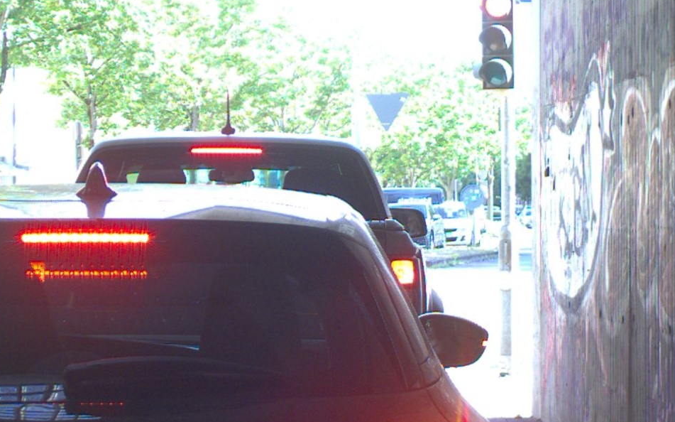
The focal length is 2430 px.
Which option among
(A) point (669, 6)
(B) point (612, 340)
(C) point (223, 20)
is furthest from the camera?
(C) point (223, 20)

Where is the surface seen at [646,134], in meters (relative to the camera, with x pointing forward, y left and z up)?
(12.06, -1.53, 0.38)

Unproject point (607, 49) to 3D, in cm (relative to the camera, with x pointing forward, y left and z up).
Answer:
(1360, -150, 89)

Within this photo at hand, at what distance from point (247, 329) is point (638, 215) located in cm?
781

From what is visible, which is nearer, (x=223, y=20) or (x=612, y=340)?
(x=612, y=340)

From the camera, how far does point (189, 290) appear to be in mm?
4744

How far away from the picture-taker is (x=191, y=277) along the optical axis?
15.6 ft

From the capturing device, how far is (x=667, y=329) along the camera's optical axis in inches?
453

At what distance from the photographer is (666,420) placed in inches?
455

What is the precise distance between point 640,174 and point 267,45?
67152 millimetres

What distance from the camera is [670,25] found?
1138 cm

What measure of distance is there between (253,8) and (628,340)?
67788 mm

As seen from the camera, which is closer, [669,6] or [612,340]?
[669,6]

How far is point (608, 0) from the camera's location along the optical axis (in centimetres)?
1346

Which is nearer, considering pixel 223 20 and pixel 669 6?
pixel 669 6

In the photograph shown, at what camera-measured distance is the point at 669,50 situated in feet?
37.2

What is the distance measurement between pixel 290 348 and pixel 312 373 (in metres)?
0.14

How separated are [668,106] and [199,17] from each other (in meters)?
56.0

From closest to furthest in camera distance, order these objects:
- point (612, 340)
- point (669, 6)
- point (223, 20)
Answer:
point (669, 6) < point (612, 340) < point (223, 20)

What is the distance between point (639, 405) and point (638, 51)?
1766 mm

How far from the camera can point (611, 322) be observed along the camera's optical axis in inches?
522

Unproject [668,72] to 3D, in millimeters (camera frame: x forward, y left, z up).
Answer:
(11344, -1545, 638)

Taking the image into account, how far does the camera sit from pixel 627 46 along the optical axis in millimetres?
12771
